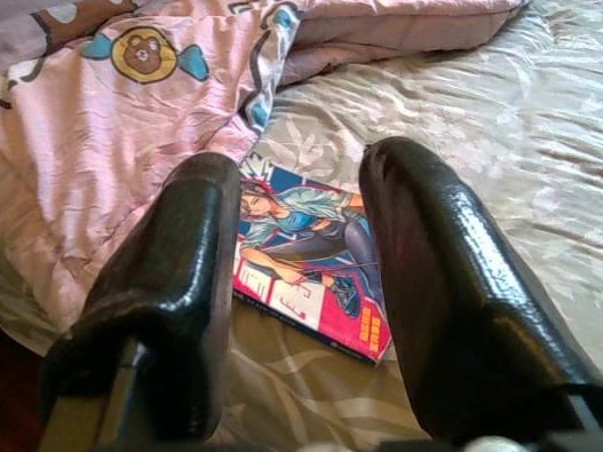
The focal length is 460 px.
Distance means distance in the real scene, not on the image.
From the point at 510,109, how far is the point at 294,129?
0.28m

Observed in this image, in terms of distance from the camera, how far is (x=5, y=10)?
0.60 m

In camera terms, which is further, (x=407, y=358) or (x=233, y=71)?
(x=233, y=71)

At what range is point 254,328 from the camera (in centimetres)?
36.5

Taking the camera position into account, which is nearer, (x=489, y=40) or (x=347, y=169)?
(x=347, y=169)

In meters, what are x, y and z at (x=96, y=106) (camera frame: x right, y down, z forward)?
(-0.216, -0.125, 0.481)

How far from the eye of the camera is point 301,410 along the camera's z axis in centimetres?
34.2

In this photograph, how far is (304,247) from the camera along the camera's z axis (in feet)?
1.32

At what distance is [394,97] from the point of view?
1.962ft

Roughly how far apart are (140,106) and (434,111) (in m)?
0.35

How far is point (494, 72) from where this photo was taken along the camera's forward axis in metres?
0.65

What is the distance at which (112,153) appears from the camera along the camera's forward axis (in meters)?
0.46

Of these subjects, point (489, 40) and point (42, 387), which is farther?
point (489, 40)

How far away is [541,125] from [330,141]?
0.868 ft

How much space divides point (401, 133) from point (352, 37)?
179 millimetres

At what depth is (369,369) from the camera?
0.34 m

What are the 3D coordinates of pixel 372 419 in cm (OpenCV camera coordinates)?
(5.0, 13.8, 32.8)

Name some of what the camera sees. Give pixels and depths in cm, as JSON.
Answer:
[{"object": "comic book", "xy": [314, 264], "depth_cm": 38.9}]
